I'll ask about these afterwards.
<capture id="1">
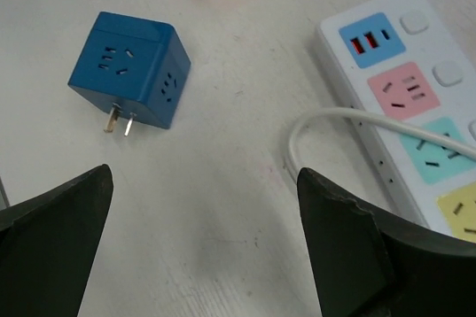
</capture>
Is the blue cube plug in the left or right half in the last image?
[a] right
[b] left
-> b
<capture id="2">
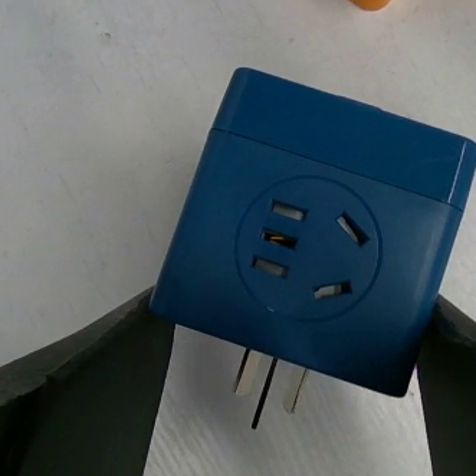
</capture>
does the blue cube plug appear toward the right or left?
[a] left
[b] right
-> b
